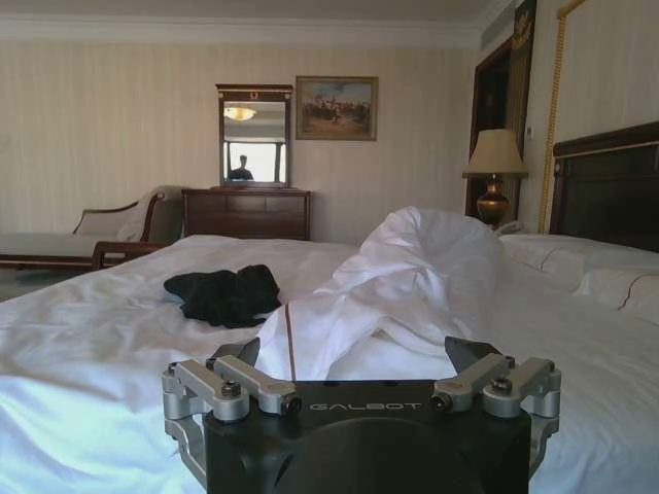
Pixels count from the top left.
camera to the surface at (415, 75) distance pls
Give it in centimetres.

Looks like 395 centimetres.

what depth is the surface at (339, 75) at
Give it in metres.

Close to 3.96 metres.

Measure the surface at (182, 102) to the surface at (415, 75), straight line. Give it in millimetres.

Roughly 2305 millimetres in a straight line.

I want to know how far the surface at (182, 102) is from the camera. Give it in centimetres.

Close to 400 centimetres.

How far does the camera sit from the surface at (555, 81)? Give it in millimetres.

Close to 2477 millimetres.

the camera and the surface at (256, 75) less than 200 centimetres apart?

no

